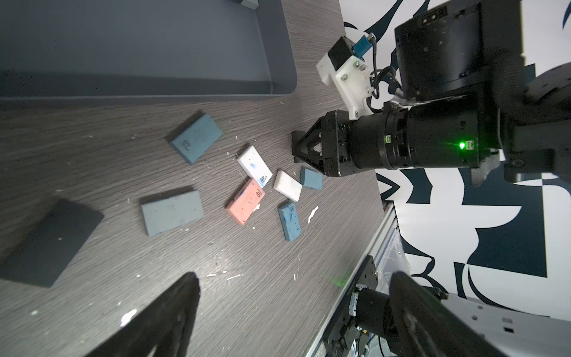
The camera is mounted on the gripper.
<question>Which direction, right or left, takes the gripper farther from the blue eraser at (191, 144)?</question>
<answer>right</answer>
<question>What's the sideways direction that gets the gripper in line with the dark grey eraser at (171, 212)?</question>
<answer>left</answer>
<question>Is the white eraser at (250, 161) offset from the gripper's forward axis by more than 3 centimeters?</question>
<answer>yep</answer>
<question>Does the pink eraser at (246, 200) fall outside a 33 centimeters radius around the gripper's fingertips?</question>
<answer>nope</answer>
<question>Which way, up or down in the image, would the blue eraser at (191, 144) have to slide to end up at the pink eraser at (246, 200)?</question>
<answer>down</answer>
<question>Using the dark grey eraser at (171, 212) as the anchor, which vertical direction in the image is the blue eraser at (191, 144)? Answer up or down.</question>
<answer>up</answer>
